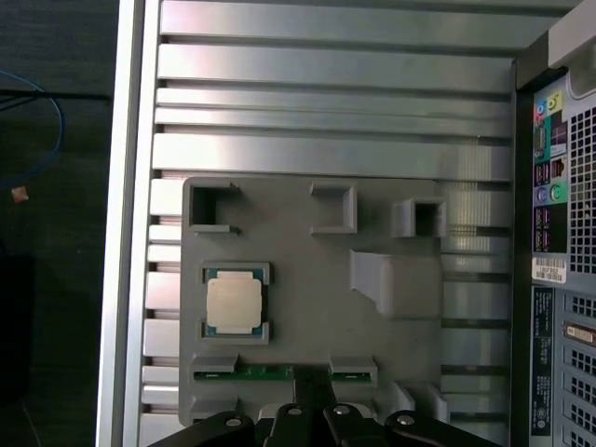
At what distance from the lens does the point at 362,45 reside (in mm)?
323

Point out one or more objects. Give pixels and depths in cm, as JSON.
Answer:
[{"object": "green memory stick", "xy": [264, 372], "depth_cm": 29.2}]

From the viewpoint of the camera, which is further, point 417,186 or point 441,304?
point 417,186

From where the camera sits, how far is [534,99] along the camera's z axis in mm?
302

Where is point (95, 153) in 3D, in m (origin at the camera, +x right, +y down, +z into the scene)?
(-0.652, -0.241, 1.173)

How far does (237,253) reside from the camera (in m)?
0.31

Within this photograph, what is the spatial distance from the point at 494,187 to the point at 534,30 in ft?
0.47

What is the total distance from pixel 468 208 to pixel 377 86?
0.13 metres

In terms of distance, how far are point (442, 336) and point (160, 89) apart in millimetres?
323

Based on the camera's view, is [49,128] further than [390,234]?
Yes

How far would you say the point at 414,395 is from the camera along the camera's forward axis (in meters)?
0.30

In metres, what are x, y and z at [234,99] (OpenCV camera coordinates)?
(-0.056, -0.112, 0.319)

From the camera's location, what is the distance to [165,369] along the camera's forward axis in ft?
1.02

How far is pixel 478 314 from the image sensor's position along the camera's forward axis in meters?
0.31

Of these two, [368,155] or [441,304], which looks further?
[368,155]

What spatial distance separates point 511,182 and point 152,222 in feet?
1.01

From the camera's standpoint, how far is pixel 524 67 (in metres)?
0.29

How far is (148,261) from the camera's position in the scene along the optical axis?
12.37 inches
